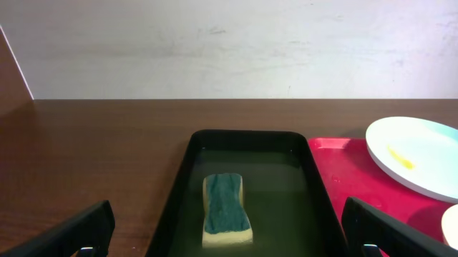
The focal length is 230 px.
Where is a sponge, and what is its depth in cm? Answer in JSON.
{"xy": [227, 231], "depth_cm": 24.2}
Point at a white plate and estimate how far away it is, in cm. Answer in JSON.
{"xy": [412, 143], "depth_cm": 39.8}
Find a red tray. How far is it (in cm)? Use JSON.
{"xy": [353, 177], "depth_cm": 35.2}
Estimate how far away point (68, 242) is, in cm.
6.9
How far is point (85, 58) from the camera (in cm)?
59.0
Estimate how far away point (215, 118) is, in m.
0.533
